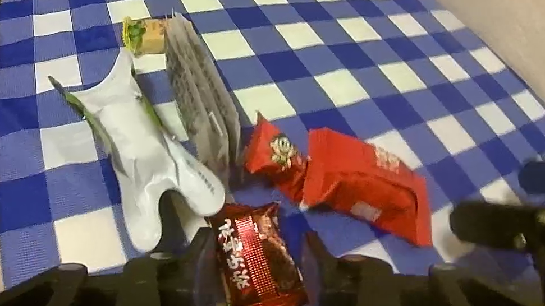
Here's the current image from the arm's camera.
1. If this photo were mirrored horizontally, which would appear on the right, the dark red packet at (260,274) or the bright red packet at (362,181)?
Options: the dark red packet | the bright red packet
the dark red packet
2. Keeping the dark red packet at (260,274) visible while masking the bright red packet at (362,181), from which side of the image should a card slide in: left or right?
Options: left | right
right
